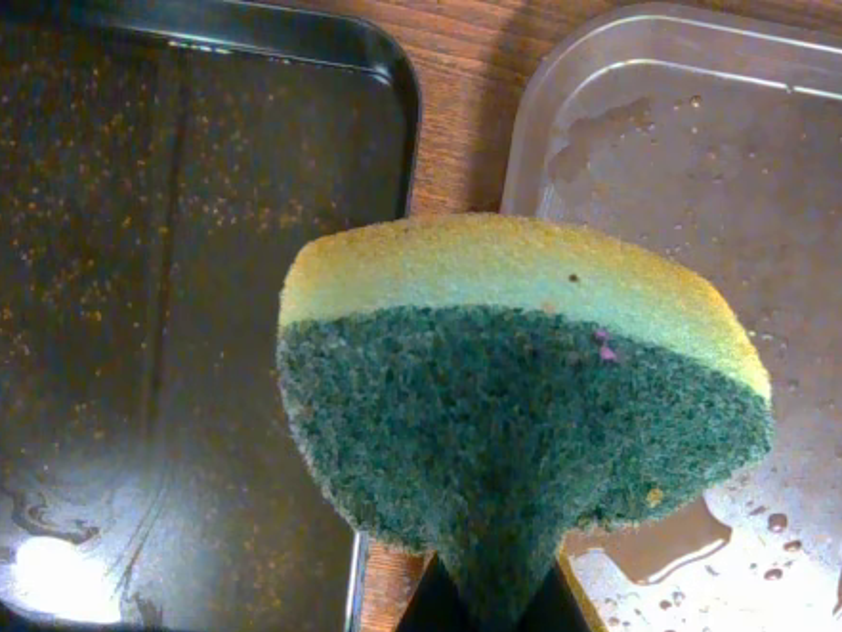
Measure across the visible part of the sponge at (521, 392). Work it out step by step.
True span ≈ 5.0 cm
Edge pixels: (405, 220), (612, 527)
Apparent span = sqrt((612 - 405)^2 + (527 - 220)^2) = 370 px
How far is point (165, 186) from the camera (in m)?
0.228
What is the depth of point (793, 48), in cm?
21.9
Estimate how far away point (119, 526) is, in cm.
25.2
